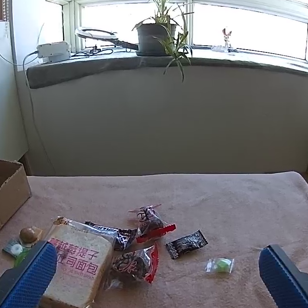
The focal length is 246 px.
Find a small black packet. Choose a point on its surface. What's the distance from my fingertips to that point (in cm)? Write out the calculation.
Where the fingertips would meet: at (157, 242), depth ≈ 12.9 cm
Small black packet: at (187, 242), depth ≈ 31.7 cm
Ahead = object depth - fingertip depth = 31.7 - 12.9 = 18.8 cm
Right of the fingertips ≈ 4.0 cm
Down from the fingertips ≈ 5.3 cm
Total distance = √(ahead² + right² + down²) = √(18.8² + 4.0² + 5.3²) = 19.9 cm
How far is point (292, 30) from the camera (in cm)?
127.8
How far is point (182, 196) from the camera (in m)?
0.416
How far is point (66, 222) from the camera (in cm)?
29.2
